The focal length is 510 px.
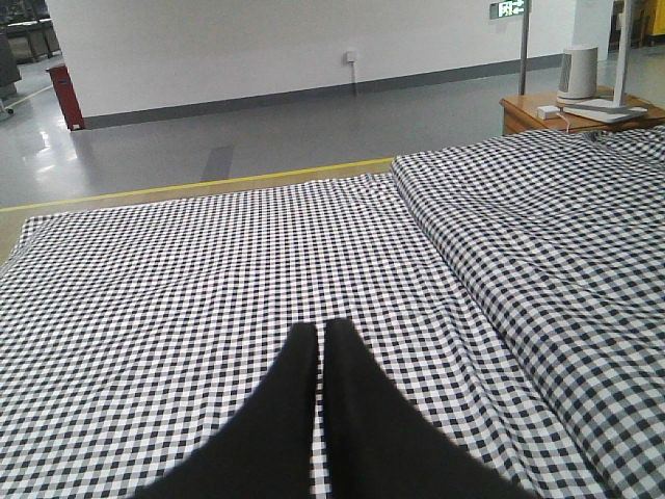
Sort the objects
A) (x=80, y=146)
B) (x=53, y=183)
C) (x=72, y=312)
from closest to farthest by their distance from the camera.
(x=72, y=312), (x=53, y=183), (x=80, y=146)

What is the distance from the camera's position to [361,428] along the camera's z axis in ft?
0.24

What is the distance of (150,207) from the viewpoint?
4.760ft

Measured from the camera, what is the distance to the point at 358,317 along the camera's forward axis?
2.857 ft

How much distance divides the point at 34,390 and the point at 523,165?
105.6cm

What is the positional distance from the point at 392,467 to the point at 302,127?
391.2cm

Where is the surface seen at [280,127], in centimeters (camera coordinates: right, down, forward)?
(-30.6, -78.0, 397.1)

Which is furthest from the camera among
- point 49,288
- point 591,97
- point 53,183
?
point 53,183

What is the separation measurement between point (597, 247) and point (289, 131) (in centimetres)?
317.9

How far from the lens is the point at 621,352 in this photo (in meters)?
0.61

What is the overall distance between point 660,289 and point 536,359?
20.9 centimetres

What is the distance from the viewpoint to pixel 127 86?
4.54 meters

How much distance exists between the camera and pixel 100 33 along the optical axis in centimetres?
433.2

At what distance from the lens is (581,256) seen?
821mm

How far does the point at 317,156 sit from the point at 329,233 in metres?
2.13

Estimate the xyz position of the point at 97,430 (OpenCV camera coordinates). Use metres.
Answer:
(-0.304, 0.277, 0.710)

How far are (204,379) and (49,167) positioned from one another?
353.6 centimetres

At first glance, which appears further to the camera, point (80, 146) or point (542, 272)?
point (80, 146)

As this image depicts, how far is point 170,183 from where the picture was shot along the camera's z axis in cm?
313.8

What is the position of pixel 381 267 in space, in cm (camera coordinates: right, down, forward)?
(12.2, 7.7, 100.7)

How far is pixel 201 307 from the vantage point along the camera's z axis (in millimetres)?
957

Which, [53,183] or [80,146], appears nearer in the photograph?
[53,183]

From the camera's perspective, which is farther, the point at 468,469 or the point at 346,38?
the point at 346,38
